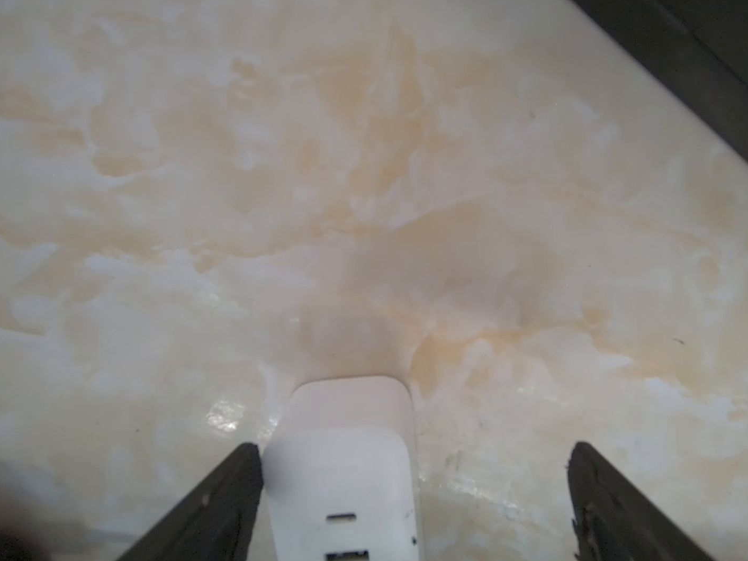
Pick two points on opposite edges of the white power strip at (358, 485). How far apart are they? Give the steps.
Actual size: about 3.9 cm
Edge pixels: (265, 492), (416, 481)
Size in pixels = sqrt((416 - 265)^2 + (492 - 481)^2) = 151 px
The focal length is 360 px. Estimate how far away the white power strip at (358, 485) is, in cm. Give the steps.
Distance = focal length * actual size / size in pixels = 360 * 3.9 / 151 = 9.3 cm
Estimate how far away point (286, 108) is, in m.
0.10
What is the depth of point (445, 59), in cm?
10.0
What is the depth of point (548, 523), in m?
0.13
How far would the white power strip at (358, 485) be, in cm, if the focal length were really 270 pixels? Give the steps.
Distance = focal length * actual size / size in pixels = 270 * 3.9 / 151 = 7.0 cm
